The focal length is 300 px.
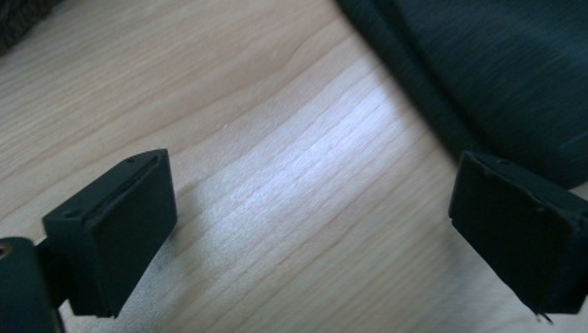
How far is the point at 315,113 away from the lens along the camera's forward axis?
0.119m

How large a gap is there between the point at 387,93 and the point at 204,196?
8.2 cm

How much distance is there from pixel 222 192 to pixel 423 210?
71mm

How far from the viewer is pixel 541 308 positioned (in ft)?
0.206

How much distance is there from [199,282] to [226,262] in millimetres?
10

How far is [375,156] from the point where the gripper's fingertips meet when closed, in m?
0.021

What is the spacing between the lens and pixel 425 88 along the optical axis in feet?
0.389

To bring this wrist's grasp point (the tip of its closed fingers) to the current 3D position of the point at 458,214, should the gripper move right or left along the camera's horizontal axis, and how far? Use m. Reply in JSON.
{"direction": "right", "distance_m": 0.038}

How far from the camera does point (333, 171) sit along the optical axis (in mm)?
110

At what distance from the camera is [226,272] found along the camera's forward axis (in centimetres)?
9.7

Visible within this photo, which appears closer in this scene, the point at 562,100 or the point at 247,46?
the point at 562,100

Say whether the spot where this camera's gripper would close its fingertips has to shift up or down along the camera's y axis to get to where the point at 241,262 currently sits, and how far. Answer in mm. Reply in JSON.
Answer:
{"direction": "down", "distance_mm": 29}

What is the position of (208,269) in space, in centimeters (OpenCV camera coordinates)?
(-2.8, 3.3, 9.7)

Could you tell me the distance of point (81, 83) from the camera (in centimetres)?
12.0

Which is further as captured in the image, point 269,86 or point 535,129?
point 269,86

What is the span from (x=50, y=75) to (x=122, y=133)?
42 mm

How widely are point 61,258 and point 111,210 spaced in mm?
12

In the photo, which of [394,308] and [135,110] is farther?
[135,110]

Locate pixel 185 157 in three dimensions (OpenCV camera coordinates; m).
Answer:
(-0.040, -0.003, 0.110)

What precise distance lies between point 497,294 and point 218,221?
9.5cm

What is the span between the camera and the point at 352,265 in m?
0.099

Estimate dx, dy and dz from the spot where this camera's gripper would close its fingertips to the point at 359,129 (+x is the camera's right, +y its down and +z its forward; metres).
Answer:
(0.016, -0.016, 0.005)

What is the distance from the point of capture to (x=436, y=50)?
0.375ft

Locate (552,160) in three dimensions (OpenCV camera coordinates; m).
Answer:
(0.075, -0.002, 0.087)

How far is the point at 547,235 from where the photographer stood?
2.40 inches
